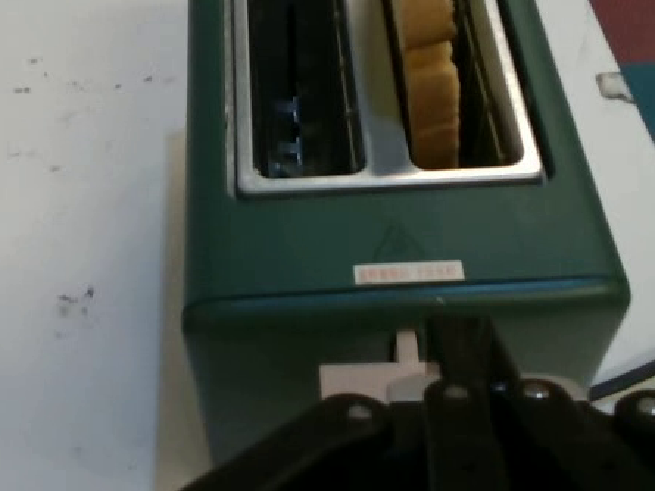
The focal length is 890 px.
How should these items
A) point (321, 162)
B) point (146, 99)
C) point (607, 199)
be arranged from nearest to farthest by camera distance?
point (321, 162) → point (607, 199) → point (146, 99)

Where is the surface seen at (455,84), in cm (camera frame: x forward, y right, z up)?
(27.2, 3.9, 4.9)

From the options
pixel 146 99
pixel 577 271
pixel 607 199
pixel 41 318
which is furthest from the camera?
pixel 146 99

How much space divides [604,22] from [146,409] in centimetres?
81.5

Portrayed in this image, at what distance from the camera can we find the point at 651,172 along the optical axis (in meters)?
0.48

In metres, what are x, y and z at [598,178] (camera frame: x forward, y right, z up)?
(0.476, 0.143, 0.036)

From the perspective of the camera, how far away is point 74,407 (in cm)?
40.2

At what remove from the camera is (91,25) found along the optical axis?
54.5 cm

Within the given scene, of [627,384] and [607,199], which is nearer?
[627,384]

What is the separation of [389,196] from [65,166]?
0.891 feet

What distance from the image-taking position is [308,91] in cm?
40.6

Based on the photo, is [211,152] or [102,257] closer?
[211,152]

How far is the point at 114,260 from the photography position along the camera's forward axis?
0.45 m

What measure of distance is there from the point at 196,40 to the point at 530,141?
0.12 m

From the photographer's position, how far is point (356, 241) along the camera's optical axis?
0.26 meters

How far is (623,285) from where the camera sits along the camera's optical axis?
0.836ft

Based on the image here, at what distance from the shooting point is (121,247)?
1.483ft

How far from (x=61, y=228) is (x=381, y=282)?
260 millimetres

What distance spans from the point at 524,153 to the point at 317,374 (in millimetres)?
93

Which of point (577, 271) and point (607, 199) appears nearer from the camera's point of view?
point (577, 271)

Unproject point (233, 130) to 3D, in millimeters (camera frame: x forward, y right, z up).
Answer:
(284, -30, 37)

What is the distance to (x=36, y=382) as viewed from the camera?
40.9cm

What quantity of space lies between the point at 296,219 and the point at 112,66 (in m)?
0.31
